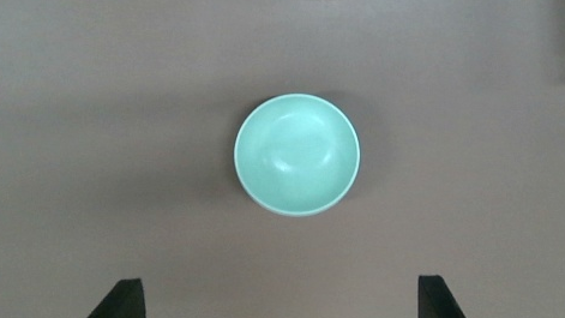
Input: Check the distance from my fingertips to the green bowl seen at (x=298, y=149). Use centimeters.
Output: 37.4 cm.
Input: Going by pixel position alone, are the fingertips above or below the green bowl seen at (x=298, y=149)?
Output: Below.
